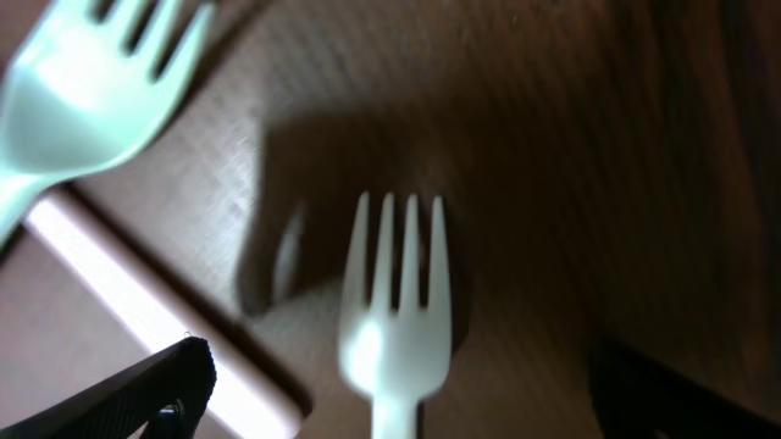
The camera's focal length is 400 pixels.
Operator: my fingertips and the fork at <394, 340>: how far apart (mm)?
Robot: 7
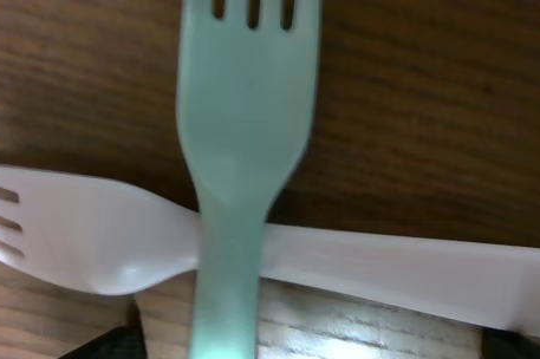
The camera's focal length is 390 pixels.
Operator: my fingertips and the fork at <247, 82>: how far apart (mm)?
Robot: 64
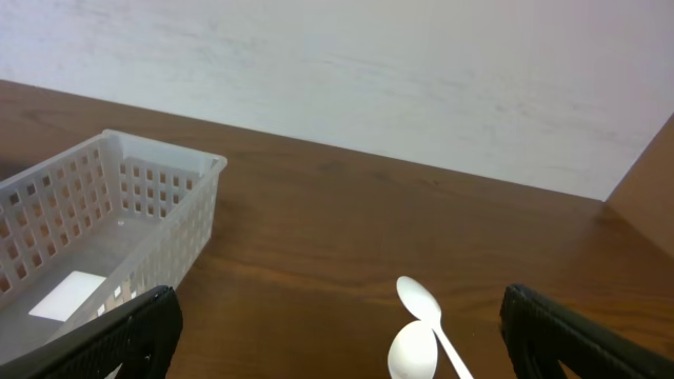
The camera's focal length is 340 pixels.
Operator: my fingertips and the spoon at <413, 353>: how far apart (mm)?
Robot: 217
